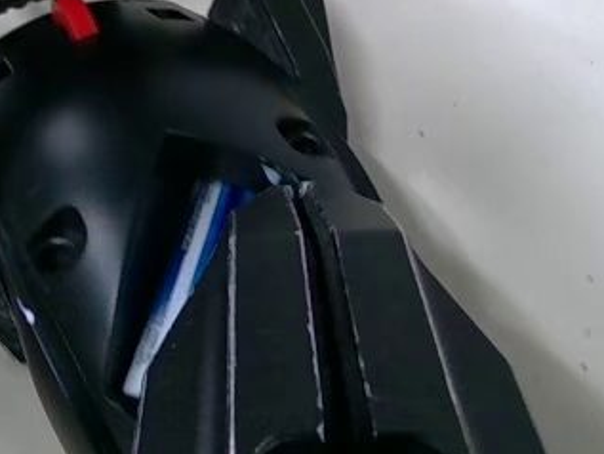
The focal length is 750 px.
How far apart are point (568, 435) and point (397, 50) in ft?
0.275

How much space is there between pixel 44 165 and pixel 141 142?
0.049ft

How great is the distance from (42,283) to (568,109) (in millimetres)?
106

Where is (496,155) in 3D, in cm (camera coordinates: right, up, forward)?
(3.6, 1.3, 14.2)

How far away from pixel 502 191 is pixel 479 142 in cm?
1.2

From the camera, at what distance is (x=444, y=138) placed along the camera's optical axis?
14.4 cm

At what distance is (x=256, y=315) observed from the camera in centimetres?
6.7

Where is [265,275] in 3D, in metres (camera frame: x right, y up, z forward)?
(-0.004, -0.005, 0.074)

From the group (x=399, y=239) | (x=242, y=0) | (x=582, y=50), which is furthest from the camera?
(x=582, y=50)

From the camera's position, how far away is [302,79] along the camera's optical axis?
5.01 inches

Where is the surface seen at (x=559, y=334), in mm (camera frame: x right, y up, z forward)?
(39, -16, 120)

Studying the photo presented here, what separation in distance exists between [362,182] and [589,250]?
42 millimetres

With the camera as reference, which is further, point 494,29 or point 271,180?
point 494,29

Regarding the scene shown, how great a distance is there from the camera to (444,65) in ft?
0.513

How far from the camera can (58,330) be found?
0.326 feet

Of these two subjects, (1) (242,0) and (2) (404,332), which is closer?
(2) (404,332)

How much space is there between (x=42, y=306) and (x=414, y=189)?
2.68 inches

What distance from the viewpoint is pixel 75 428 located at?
98 mm

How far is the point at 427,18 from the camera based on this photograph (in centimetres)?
16.6

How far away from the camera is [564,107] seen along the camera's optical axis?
151 millimetres

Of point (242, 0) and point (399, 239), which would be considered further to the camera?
point (242, 0)

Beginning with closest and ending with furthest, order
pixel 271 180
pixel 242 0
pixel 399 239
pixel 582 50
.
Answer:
pixel 399 239, pixel 271 180, pixel 242 0, pixel 582 50

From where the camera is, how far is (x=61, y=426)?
101mm
